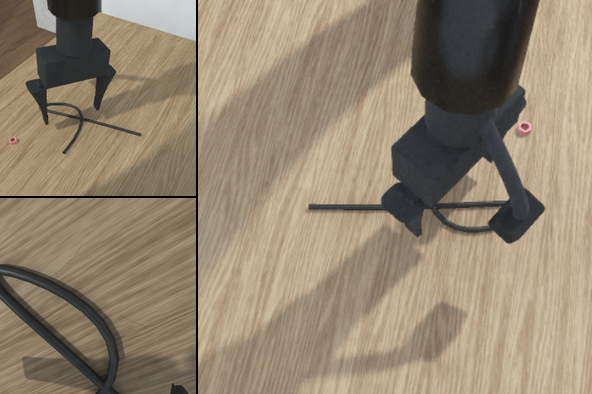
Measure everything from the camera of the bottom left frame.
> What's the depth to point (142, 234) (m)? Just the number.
0.080
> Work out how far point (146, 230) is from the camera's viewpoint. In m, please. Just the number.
0.080
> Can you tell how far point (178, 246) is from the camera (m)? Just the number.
0.080
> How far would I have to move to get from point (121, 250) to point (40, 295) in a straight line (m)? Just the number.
0.049
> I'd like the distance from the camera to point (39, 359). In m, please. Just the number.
0.107
